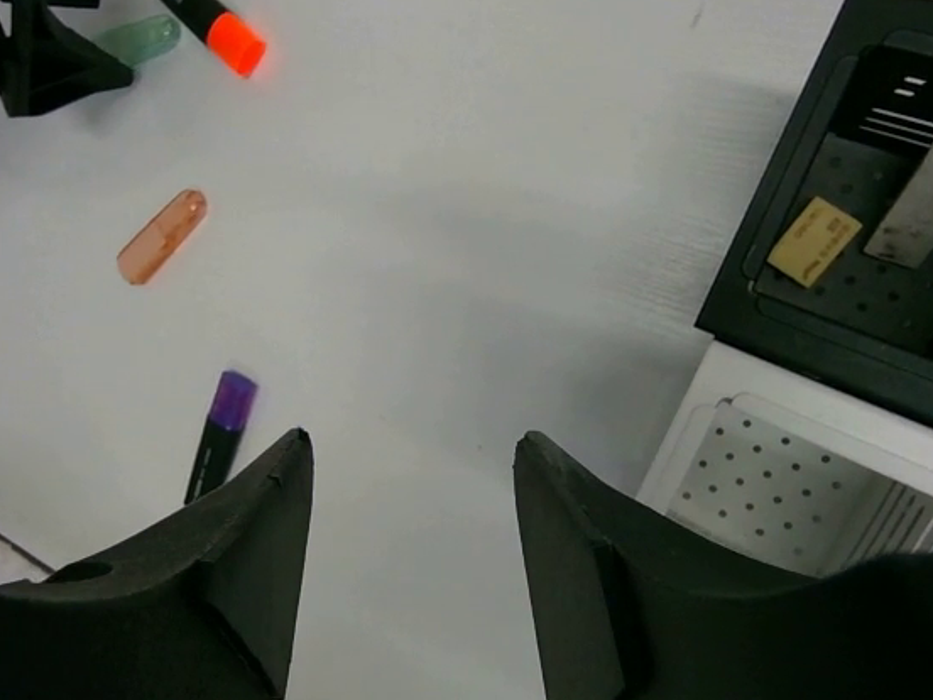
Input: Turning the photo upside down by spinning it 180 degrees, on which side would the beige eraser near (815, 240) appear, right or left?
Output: left
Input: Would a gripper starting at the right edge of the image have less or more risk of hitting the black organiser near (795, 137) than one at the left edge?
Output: more
